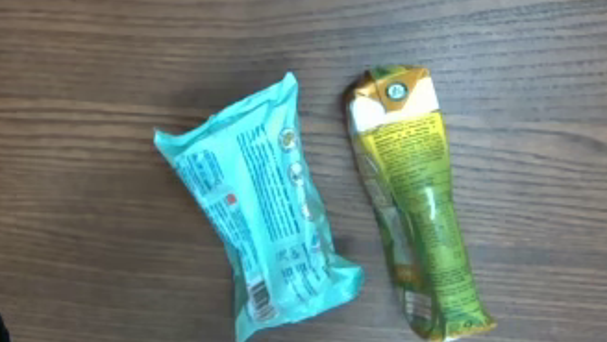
<question>Does the spot at pixel <402, 124> lie farther from the camera than the spot at pixel <87, 185>?</question>
<answer>No</answer>
<question>Find the distance between the spot at pixel <61, 163> and the camera.</question>
<answer>35.1 cm</answer>
<question>Distance of the spot at pixel <56, 117> from the lens?</question>
<answer>34.9 cm</answer>
<question>What distance separates the spot at pixel <87, 185> from the spot at pixel <487, 10>?</question>
<answer>25.1 cm</answer>
<question>the camera and the spot at pixel <271, 56> less than 80 cm apart?</question>
<answer>Yes</answer>
<question>what depth is the spot at pixel <528, 12> at</question>
<answer>33.6 cm</answer>
